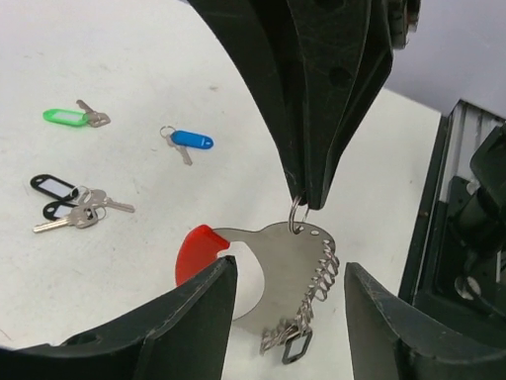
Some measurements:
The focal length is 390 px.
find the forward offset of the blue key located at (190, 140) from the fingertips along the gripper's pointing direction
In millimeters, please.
286 millimetres
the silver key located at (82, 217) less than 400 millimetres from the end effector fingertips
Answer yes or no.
yes
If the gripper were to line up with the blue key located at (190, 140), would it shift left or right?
left
